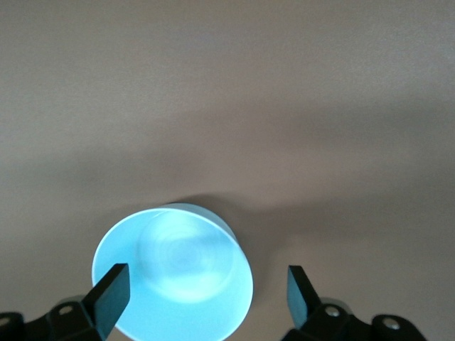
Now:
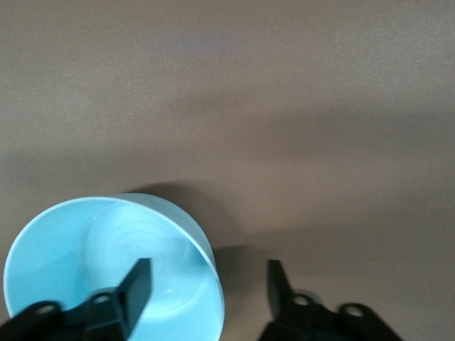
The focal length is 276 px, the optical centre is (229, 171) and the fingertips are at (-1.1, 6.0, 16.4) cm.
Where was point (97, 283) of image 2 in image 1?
[149, 273]
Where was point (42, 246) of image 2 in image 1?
[113, 248]
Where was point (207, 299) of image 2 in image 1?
[238, 279]
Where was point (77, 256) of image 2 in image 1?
[134, 254]
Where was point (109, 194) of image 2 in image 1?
[155, 204]
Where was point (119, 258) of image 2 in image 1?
[166, 254]
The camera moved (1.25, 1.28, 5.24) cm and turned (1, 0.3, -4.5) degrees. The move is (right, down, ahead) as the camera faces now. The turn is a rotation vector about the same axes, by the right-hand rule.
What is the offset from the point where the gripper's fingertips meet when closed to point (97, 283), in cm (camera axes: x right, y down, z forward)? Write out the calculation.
Match in image 1: (149, 273)
Lens distortion: small
Corrected for the turn = (149, 273) rotated by (-1, -0.3, 4.5) degrees = (139, 272)
Parallax in x = 139 - 97 = 42 px
Pixels from centre = 139 - 229 = -90 px
Depth = (focal length * move right - pixels from centre * move ahead) / parallax = (276 * 1.25 - (-90) * 5.24) / 42 = (345 - (-471.6)) / 42 = 816.6 / 42 = 19.4 cm
Right of the camera = (x - centre x) * depth / focal length = (97 - 229) * 19.4 / 276 = -9.3 cm
Down from the camera = (y - centre y) * depth / focal length = (283 - 171) * 19.4 / 276 = 7.9 cm
From the fingertips = (right, down, depth) - fingertips = (-9.3, 7.9, 19.4) - (-1.1, 6.0, 16.4) = (-8.2, 1.9, 3.0) cm
Would the fingertips close on that exact spot? no
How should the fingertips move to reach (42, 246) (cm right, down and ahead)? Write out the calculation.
Match in image 1: (113, 248)
Lens distortion: small
Corrected for the turn = (113, 248) rotated by (-1, -0.3, 4.5) degrees = (105, 244)
Parallax in x = 105 - 42 = 63 px
Pixels from centre = 105 - 229 = -124 px
Depth = (focal length * move right - pixels from centre * move ahead) / parallax = (276 * 1.25 - (-124) * 5.24) / 63 = (345 - (-649.76)) / 63 = 994.76 / 63 = 15.8 cm
Right of the camera = (x - centre x) * depth / focal length = (42 - 229) * 15.8 / 276 = -10.7 cm
Down from the camera = (y - centre y) * depth / focal length = (246 - 171) * 15.8 / 276 = 4.3 cm
From the fingertips = (right, down, depth) - fingertips = (-10.7, 4.3, 15.8) - (-1.1, 6.0, 16.4) = (-9.6, -1.7, -0.6) cm
Would the fingertips close on that exact spot? no
